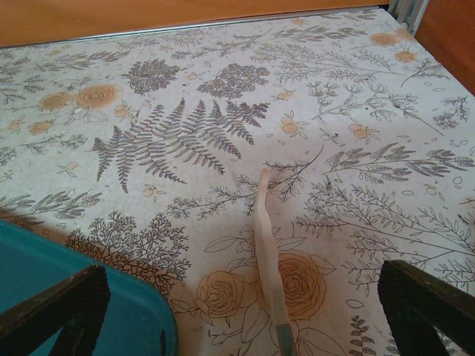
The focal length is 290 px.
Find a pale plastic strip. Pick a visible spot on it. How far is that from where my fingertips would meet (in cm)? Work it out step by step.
Where the fingertips would meet: pixel (244, 277), depth ≈ 9.6 cm
Pale plastic strip: pixel (267, 252), depth ≈ 16.8 cm
Forward = object depth - fingertip depth = 16.8 - 9.6 = 7.2 cm
Right of the fingertips ≈ 1.5 cm
Down from the fingertips ≈ 1.0 cm
Total distance = √(forward² + right² + down²) = √(7.2² + 1.5² + 1.0²) = 7.4 cm
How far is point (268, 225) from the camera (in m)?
0.18
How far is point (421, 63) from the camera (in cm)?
29.2
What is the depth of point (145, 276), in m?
0.17
